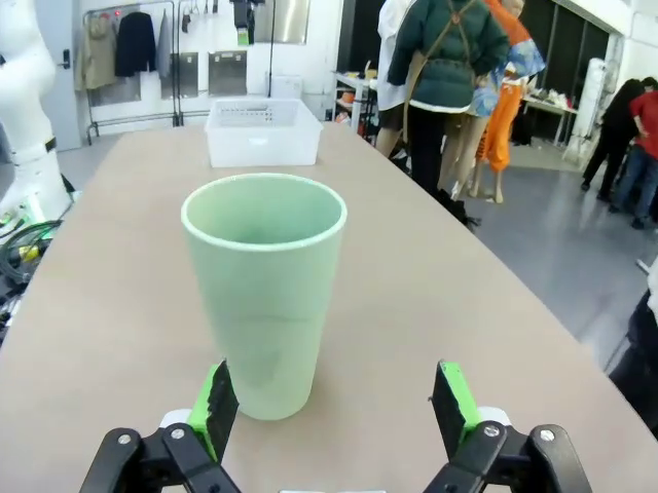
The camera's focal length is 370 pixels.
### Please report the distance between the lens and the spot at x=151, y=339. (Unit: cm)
It's roughly 30.4 centimetres from the lens.

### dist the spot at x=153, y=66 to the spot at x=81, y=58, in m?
Best guess: 0.769 metres.

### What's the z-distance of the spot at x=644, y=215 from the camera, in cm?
I'd estimate 281.9 centimetres.

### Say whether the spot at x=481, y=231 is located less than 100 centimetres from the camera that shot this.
No.

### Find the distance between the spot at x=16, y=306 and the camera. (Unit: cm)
That's 47.7 centimetres.

